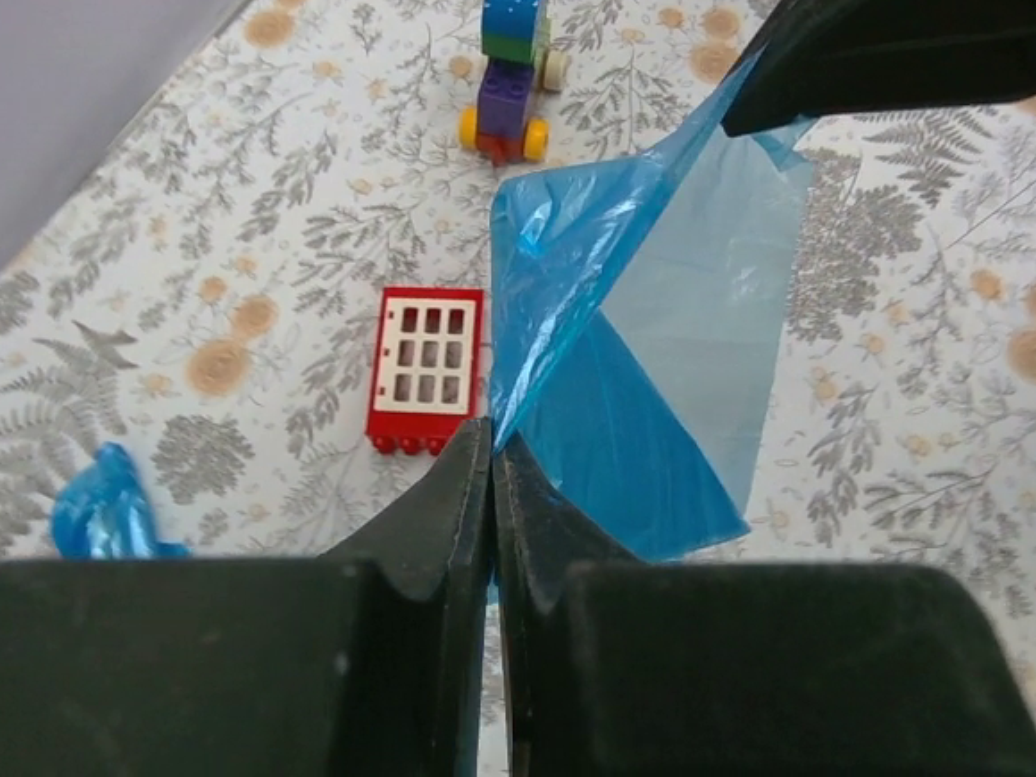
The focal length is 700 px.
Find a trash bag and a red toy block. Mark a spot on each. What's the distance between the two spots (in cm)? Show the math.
Trash bag: at (609, 259), depth ≈ 15.8 cm
Red toy block: at (424, 397), depth ≈ 41.4 cm
Difference in the image plane ≈ 8.3 cm
Depth difference = 41.4 - 15.8 = 25.6 cm
Straight-line distance = √(difference in the image plane² + depth difference²) = √(8.3² + 25.6²) = 26.9 cm
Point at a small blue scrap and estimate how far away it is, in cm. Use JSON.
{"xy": [102, 513], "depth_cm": 40.0}
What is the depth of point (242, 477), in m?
0.43
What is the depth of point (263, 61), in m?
0.55
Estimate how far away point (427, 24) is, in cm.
56.0
